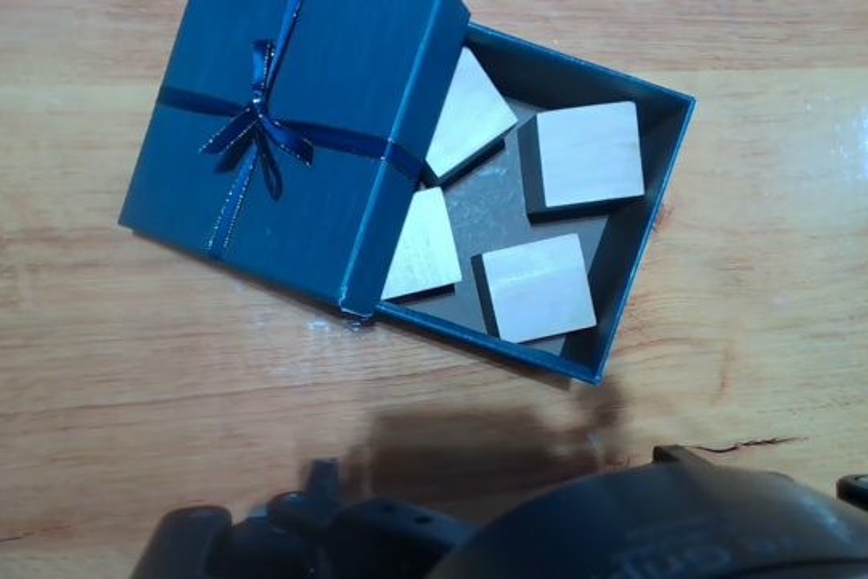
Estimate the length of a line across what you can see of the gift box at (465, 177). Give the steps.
Actual size ≈ 26.2 cm
Edge pixels: (166, 75), (645, 239)
Size in the image = √((645 - 166)² + (239 - 75)²) = 506 px
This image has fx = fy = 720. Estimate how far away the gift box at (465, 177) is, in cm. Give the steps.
Depth = focal length · actual size / size in the image = 720 · 26.2 / 506 = 37.3 cm
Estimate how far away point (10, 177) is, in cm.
42.5
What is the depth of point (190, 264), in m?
0.43
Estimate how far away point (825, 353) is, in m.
0.43
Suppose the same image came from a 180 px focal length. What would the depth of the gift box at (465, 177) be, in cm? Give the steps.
Depth = focal length · actual size / size in the image = 180 · 26.2 / 506 = 9.3 cm
